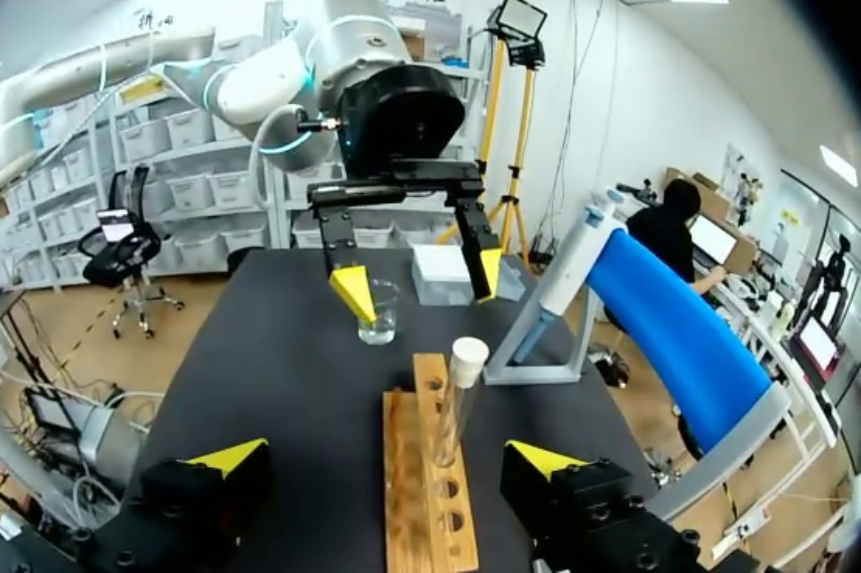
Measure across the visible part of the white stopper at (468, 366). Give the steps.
Physical span ≈ 3.1 cm
Endpoints: (466, 386), (472, 337)
Span in the image = √((472 - 466)² + (386 - 337)²) = 49 px
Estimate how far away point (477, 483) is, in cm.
33.4
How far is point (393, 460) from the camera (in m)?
0.34
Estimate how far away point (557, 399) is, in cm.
43.1
